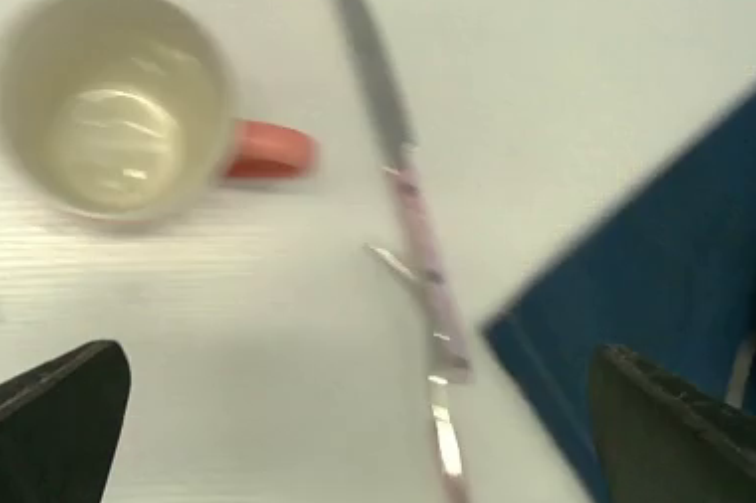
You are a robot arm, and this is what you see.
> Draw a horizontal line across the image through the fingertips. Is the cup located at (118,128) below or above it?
The cup located at (118,128) appears above the fingertips in the image.
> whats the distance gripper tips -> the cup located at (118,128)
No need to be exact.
Estimated at 24 cm.
